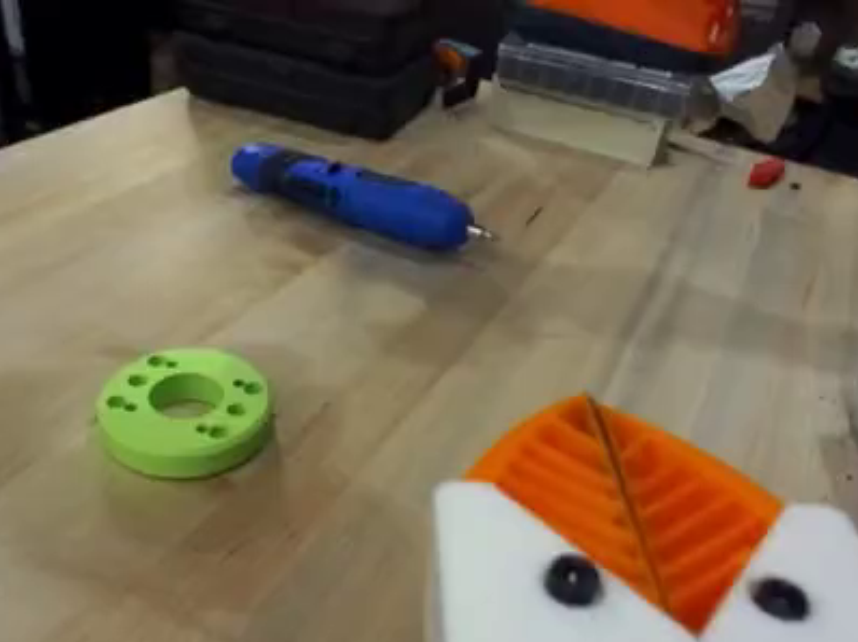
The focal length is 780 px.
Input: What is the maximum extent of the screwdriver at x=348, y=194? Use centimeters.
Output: 21 cm
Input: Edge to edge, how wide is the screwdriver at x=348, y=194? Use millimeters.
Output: 46 mm
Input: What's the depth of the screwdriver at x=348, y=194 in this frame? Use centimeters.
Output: 61 cm
